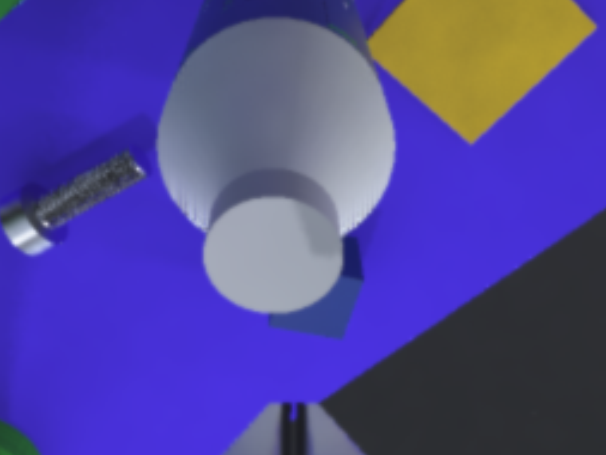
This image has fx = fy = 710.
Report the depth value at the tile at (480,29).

Depth: 11.5 inches.

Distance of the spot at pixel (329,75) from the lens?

It's about 7.0 inches away.

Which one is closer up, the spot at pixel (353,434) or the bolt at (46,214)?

The bolt at (46,214).

